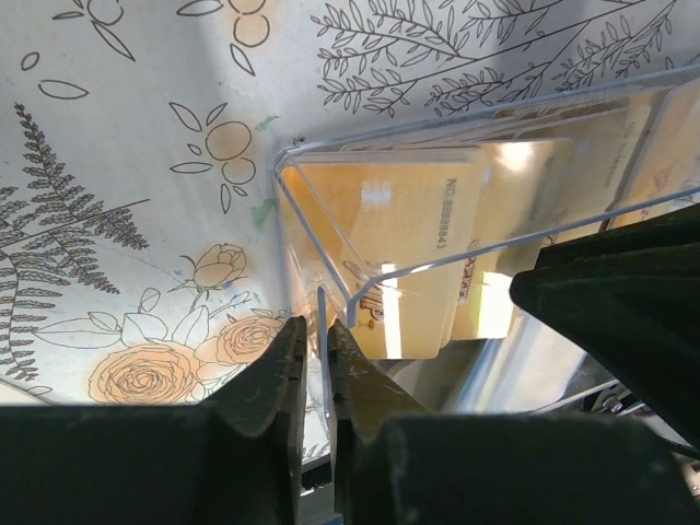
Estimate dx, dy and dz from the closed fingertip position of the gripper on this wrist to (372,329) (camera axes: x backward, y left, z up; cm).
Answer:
(-2.5, -1.9, -0.4)

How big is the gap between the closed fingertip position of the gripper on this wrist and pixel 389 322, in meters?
0.035

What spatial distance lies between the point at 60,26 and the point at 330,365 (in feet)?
0.308

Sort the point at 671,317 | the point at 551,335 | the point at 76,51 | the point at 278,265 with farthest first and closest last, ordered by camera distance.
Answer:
the point at 551,335
the point at 278,265
the point at 671,317
the point at 76,51

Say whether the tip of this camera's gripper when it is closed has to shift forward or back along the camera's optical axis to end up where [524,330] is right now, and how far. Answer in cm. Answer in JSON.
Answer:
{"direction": "forward", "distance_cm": 9.2}

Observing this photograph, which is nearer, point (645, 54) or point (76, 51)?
point (76, 51)

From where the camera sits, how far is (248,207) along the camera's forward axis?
0.474 feet

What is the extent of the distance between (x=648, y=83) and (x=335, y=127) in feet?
0.406

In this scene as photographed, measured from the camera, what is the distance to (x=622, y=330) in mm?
135

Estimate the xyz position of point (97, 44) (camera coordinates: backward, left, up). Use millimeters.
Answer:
(-102, 57, 49)

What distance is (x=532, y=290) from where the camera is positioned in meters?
0.150

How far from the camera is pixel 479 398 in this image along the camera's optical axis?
26.9cm

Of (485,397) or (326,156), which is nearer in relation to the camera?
(326,156)

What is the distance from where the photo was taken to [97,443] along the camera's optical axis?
0.102 feet

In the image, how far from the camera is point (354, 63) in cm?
13.0

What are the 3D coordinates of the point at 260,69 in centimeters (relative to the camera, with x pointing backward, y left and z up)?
(-12.1, 2.3, 5.0)

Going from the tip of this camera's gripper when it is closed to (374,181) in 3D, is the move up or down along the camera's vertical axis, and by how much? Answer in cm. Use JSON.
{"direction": "up", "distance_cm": 4.3}

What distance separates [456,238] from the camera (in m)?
0.152

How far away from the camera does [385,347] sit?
7.15 inches

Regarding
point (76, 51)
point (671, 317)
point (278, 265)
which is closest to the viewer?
point (76, 51)

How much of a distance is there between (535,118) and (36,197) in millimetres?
151

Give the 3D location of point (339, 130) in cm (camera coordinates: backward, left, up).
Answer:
(-14.1, 0.3, 3.9)

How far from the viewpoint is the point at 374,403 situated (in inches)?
3.15

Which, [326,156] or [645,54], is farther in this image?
[645,54]

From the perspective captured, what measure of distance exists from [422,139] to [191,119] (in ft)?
0.226

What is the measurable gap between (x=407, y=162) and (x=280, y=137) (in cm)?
3.7
